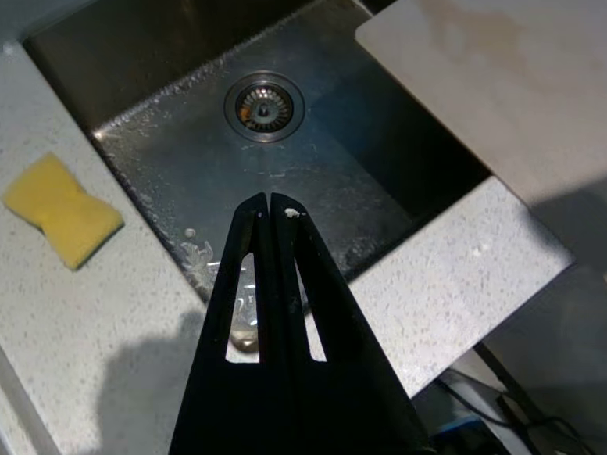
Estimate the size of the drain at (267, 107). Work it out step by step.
Real span ≈ 11.4 cm
Endpoints: (224, 107), (303, 107)
Span in pixels = 303 - 224 = 79 px
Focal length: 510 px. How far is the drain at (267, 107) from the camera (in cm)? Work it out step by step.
Distance from the camera = focal length · real span / span in pixels = 510 · 11.4 / 79 = 73.6 cm
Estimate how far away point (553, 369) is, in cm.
94.6
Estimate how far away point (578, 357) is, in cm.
86.2
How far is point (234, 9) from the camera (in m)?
0.698
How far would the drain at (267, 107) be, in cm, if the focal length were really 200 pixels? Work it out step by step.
Distance from the camera = focal length · real span / span in pixels = 200 · 11.4 / 79 = 28.9 cm
